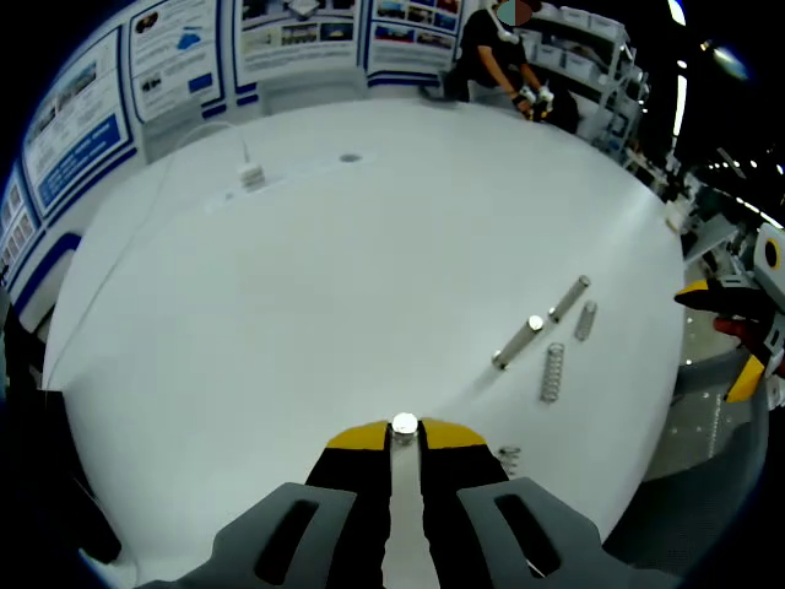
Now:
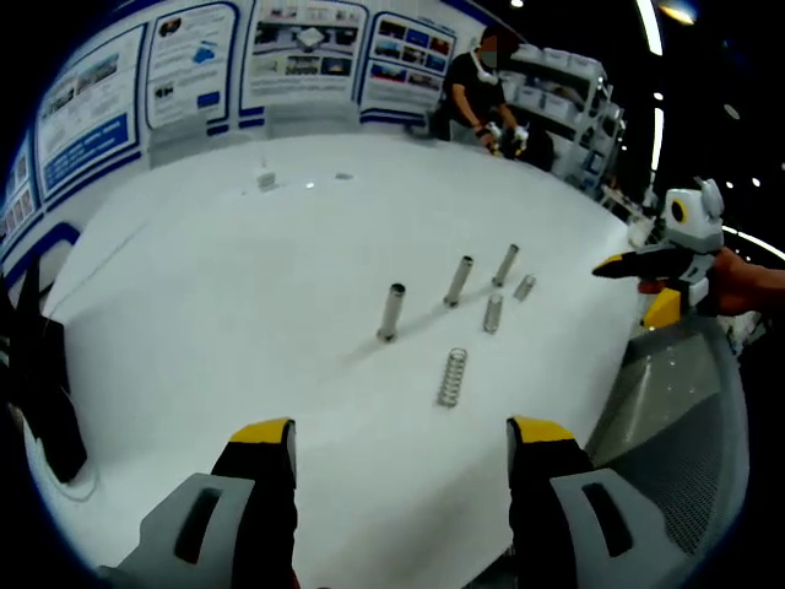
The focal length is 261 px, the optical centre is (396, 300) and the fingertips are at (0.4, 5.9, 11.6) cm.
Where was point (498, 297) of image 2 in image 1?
[558, 346]
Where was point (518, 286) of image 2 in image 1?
[578, 320]
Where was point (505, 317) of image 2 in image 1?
[565, 371]
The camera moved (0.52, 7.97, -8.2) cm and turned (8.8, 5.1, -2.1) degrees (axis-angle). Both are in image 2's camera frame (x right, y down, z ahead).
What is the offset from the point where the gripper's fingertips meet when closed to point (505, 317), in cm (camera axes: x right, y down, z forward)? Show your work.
Same point in image 1: (565, 371)
Lens distortion: too large to triangulate
Depth by eye ≈ 27.6 cm
Right of the camera ≈ 12.3 cm
Down from the camera ≈ 1.9 cm
Offset = (right, down, depth) - fingertips = (12.3, 1.9, 27.6) - (0.4, 5.9, 11.6) = (11.9, -4.0, 16.0) cm
Is that point where the fingertips would close? no
